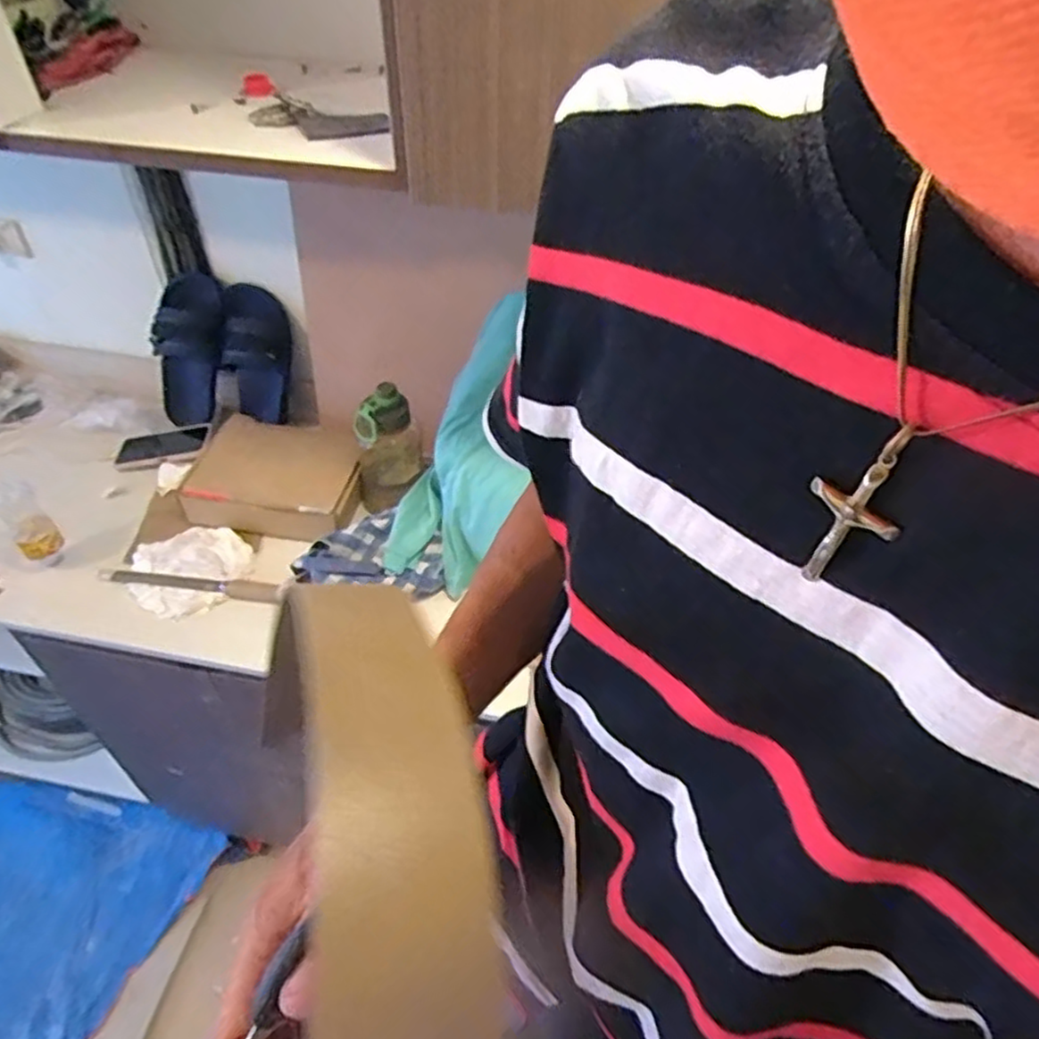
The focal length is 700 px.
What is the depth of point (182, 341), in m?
1.22
